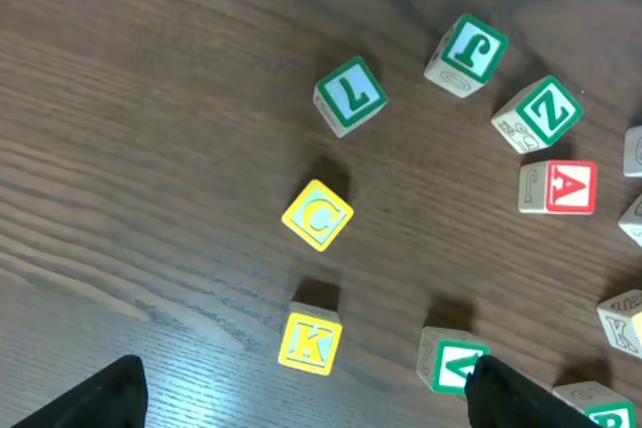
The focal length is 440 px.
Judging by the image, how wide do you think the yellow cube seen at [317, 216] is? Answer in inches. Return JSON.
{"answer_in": 1.1}
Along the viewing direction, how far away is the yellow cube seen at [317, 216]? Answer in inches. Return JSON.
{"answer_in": 9.4}
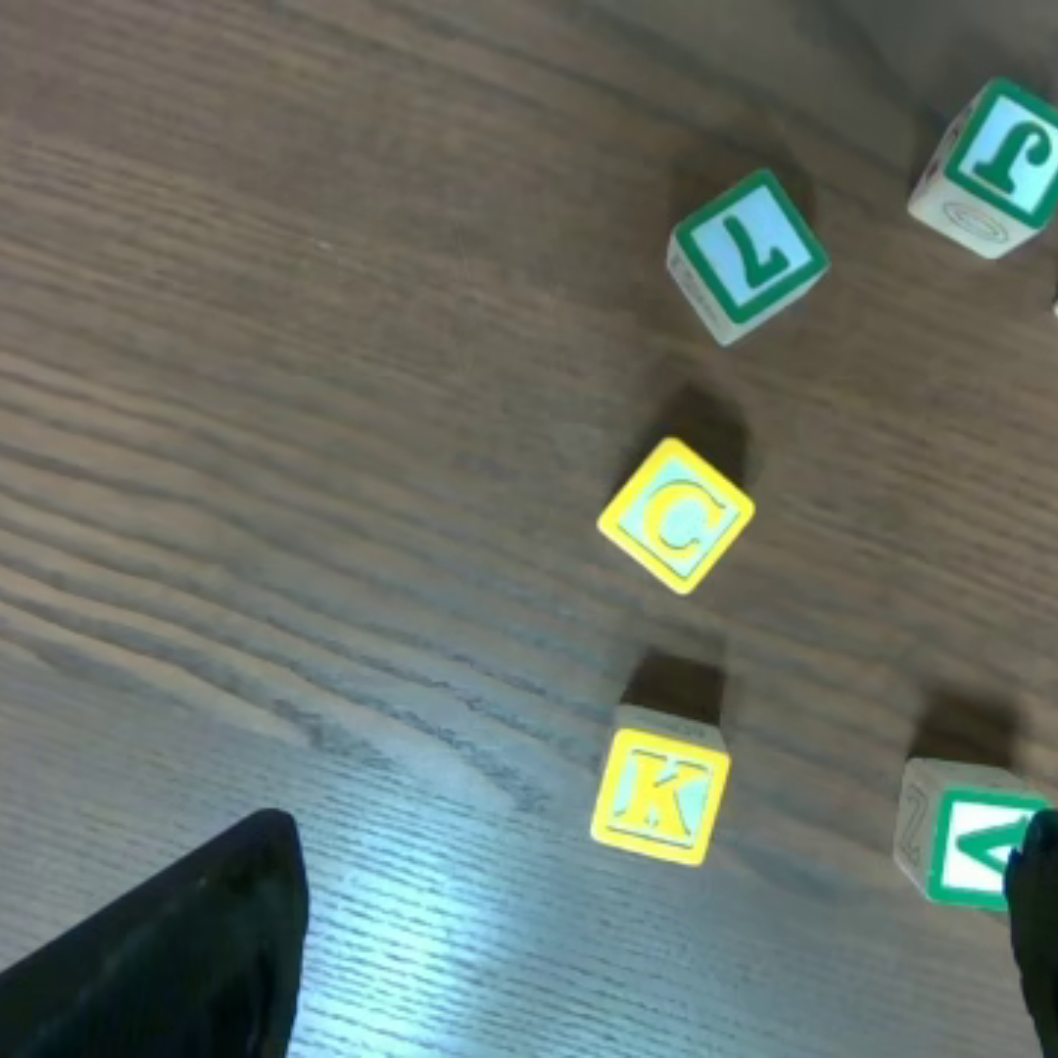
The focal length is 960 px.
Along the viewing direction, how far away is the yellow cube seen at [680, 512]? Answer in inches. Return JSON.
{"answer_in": 9.5}
